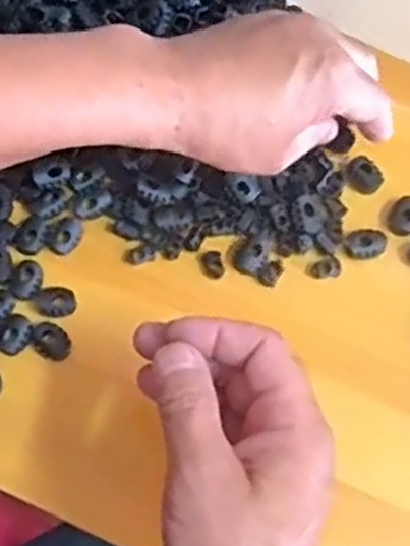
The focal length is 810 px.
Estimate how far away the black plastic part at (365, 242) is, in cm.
45.1
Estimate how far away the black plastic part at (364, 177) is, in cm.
46.6
